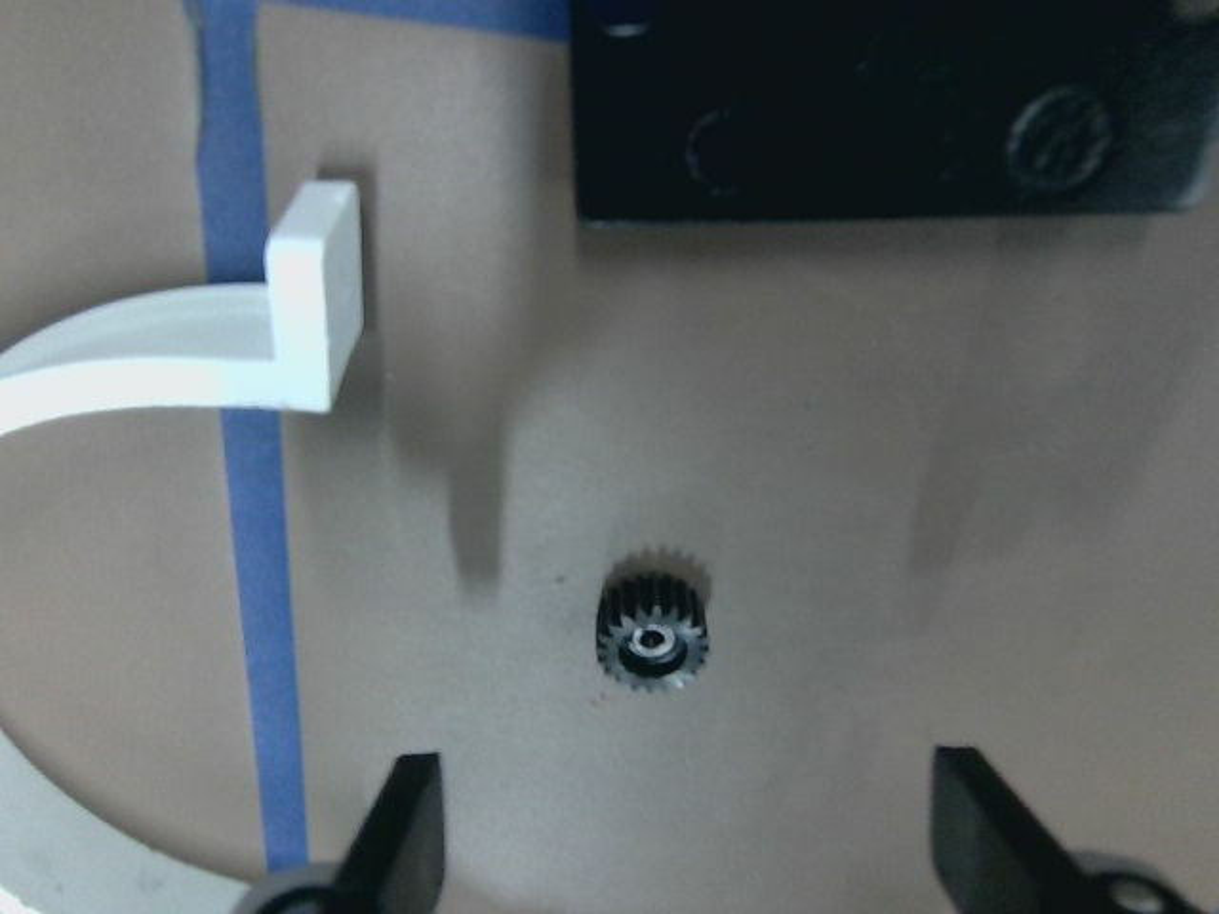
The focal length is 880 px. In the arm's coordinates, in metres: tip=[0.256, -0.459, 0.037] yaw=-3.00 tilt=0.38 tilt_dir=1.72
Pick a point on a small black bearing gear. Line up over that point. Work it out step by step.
Small black bearing gear: at (650, 617)
Going straight down, the gripper lands at: (671, 656)
Gap right in the picture ≈ -0.005 m
Gap up in the picture ≈ 0.011 m
Picture right, in the arm's axes = (cos(yaw), sin(yaw)) = (cos(-3.00), sin(-3.00)) = (-0.990, -0.141)
Picture up, in the arm's axes = (-sin(yaw), cos(yaw)) = (0.141, -0.990)
Move = gap right × picture right + gap up × picture up = -0.005 × (-0.990, -0.141) + 0.011 × (0.141, -0.990) = (0.007, -0.010) m
Goal = tip + move = (0.256, -0.459) + (0.007, -0.010) = (0.263, -0.469) m
Distance to move = √(0.007² + (-0.010)²) = 0.012 m
Already lined up (within 0.02 m)? 0.012 < 0.02, so yes
